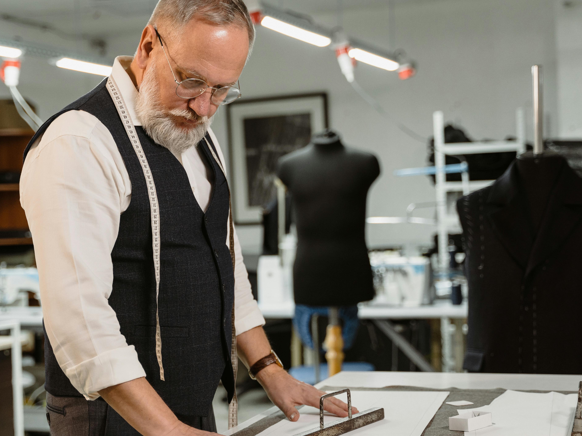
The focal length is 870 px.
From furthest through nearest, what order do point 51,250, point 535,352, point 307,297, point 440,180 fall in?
point 440,180
point 307,297
point 535,352
point 51,250

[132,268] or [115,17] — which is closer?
[132,268]

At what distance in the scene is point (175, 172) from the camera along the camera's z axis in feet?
5.13

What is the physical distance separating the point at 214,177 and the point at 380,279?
361cm

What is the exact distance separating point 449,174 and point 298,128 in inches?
92.4

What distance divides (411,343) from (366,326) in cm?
36

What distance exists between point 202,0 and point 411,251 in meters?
6.22

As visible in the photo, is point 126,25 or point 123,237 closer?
point 123,237

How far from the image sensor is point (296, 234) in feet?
15.0

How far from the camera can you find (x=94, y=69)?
18.6 feet

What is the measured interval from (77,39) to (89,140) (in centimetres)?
748

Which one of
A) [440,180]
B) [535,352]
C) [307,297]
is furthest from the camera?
[440,180]

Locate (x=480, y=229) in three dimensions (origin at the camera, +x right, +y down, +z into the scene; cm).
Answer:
(52, 3, 244)

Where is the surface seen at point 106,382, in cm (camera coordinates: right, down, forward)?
(-28, 25, 133)

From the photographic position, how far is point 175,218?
1534 millimetres

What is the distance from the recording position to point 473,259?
2452mm

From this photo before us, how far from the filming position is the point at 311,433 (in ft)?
4.65

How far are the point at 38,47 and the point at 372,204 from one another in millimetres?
3781

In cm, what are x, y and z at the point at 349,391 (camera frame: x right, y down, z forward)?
(10, 31, 155)

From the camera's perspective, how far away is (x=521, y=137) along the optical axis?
214 inches

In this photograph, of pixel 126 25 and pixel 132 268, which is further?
pixel 126 25

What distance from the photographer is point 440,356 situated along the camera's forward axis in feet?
17.9

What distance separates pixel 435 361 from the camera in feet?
17.5
